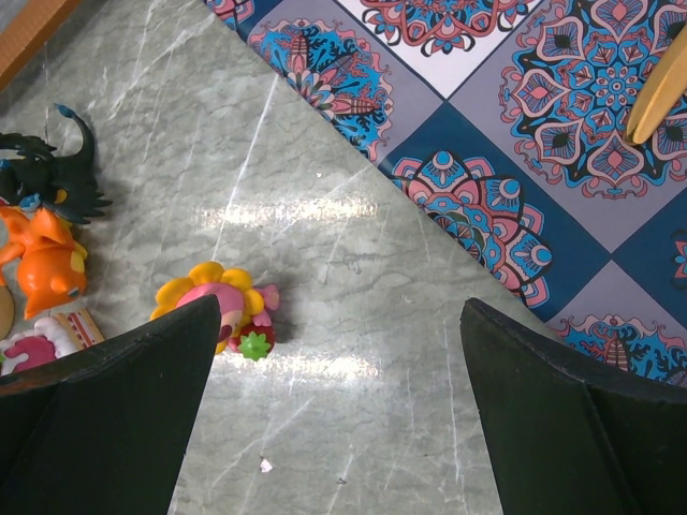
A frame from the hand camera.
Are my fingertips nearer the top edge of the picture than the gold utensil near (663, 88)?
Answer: No.
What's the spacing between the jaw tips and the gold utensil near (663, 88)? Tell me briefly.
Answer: Roughly 18.8 cm.
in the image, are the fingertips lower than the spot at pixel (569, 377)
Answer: No.
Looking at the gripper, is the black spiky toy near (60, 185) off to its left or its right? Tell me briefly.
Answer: Easy: left.
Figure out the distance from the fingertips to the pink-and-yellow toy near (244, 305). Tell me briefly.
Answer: About 9.5 cm from the pink-and-yellow toy near (244, 305).
